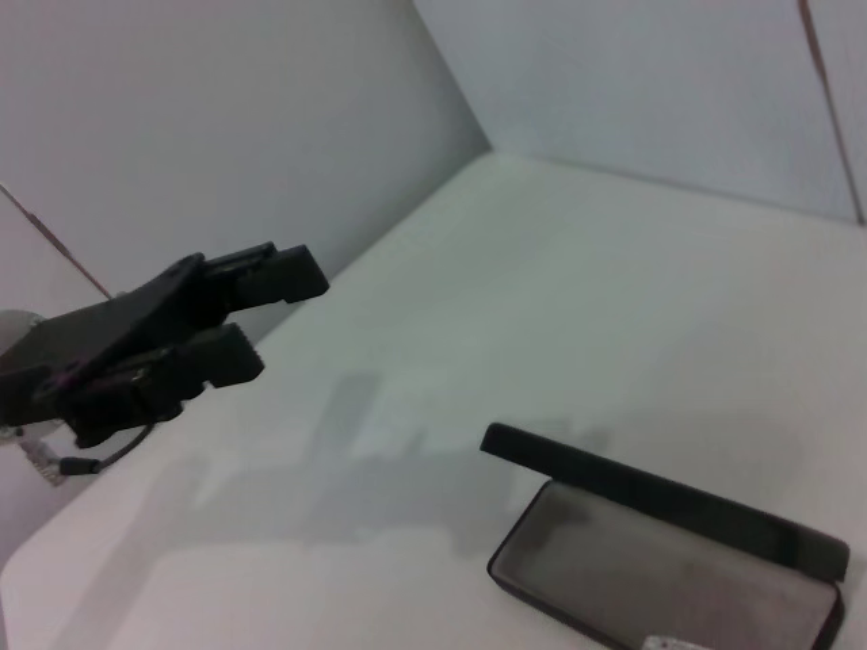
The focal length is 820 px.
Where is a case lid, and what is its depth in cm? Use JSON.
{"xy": [783, 542], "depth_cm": 31.2}
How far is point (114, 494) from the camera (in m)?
0.69
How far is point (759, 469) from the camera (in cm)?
41.3
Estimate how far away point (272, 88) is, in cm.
69.2
